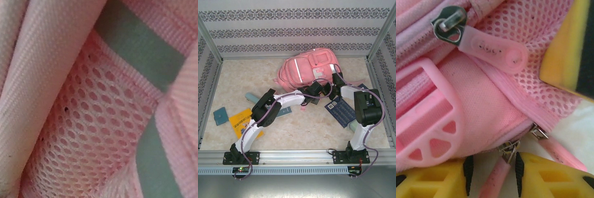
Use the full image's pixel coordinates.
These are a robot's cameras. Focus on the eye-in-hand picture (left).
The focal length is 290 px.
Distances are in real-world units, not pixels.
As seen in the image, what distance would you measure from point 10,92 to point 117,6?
0.037 meters

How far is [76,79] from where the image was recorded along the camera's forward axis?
85 millimetres

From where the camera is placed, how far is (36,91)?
8.1 cm

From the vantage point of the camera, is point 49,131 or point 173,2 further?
point 49,131

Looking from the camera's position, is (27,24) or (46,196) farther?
(46,196)

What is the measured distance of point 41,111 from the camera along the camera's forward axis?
0.284ft

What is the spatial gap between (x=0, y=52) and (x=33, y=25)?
1.3cm

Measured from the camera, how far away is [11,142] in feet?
0.303

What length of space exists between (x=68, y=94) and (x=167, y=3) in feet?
0.125

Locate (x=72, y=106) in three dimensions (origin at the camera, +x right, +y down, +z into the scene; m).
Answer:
(-0.008, 0.002, 0.087)

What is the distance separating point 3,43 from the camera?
75mm

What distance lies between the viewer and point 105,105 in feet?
0.274

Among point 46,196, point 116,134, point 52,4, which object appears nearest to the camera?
point 52,4

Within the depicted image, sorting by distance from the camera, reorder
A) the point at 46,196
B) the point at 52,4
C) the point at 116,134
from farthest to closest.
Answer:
the point at 46,196
the point at 116,134
the point at 52,4

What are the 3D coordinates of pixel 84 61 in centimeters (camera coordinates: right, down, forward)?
(-0.4, -1.0, 8.2)

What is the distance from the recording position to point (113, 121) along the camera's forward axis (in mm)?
85

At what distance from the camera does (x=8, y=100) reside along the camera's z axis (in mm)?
83

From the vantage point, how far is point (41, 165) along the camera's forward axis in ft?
0.338

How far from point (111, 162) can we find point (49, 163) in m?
0.022

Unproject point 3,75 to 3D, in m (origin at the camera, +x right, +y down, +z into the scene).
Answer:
(-0.025, -0.006, 0.081)

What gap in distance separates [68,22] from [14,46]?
16 millimetres
